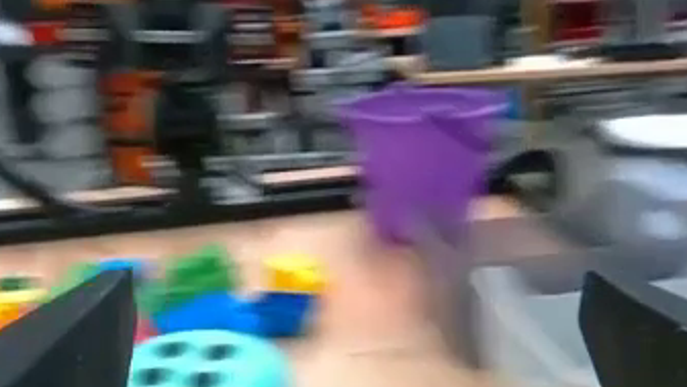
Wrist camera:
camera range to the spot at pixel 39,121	3099 millimetres
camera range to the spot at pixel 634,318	94 millimetres
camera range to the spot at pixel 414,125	587 millimetres
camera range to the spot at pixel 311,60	2316 millimetres
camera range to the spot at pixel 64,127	2972 millimetres
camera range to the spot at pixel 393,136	599 millimetres
